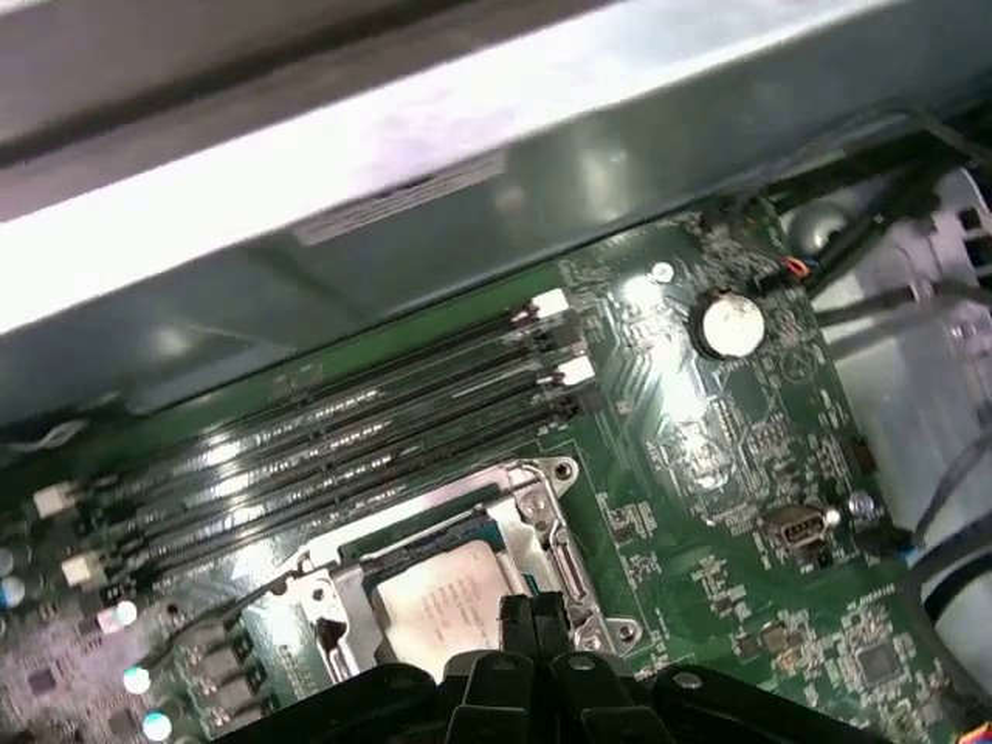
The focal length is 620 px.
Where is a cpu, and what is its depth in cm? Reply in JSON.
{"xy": [442, 595], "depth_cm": 18.4}
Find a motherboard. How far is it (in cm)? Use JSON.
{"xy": [698, 513], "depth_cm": 19.8}
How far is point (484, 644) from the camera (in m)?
0.18
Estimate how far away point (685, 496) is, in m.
0.20
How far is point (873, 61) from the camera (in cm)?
11.4
